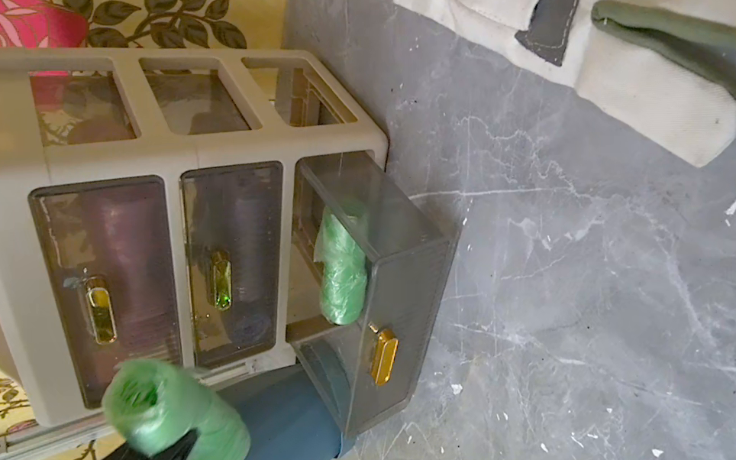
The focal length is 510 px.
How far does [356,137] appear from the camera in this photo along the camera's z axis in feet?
1.364

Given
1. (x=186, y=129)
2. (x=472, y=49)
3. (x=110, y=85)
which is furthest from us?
(x=110, y=85)

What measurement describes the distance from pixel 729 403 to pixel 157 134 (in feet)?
1.181

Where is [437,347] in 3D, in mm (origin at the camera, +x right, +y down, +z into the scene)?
(60, 89, 418)

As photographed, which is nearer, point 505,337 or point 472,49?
point 472,49

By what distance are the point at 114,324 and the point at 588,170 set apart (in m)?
0.327

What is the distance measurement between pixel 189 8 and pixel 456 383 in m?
0.449

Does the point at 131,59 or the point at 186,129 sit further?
the point at 131,59

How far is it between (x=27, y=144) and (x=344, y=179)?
18.5 centimetres

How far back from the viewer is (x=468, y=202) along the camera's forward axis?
1.142 ft

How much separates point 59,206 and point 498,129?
0.260m

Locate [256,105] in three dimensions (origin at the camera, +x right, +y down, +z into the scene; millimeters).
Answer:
(-80, -90, 419)

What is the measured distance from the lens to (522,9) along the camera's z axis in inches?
10.25

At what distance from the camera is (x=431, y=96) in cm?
36.5

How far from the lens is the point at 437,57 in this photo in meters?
0.350

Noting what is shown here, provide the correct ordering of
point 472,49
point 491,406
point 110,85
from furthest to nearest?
point 110,85 → point 491,406 → point 472,49

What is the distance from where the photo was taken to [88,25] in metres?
0.560

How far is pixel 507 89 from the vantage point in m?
0.295

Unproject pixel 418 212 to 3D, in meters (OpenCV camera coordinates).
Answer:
(0.040, -0.013, 0.382)

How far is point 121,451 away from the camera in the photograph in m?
0.292

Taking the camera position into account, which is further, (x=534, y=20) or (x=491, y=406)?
(x=491, y=406)

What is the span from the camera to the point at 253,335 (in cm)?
46.8

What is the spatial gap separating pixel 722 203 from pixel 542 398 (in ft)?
0.554
